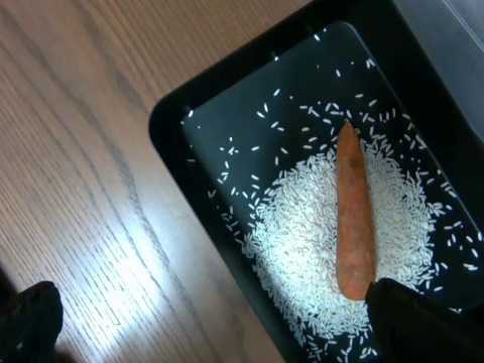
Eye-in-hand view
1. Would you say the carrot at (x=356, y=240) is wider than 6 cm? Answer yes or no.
No
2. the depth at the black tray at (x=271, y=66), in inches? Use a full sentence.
Along the camera's viewing axis, the black tray at (x=271, y=66) is 10.1 in out.
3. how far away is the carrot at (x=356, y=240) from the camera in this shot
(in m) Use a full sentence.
Along the camera's viewing axis, the carrot at (x=356, y=240) is 0.233 m out.
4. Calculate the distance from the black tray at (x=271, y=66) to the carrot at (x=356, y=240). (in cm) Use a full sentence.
The black tray at (x=271, y=66) and the carrot at (x=356, y=240) sit about 14.6 cm from each other.
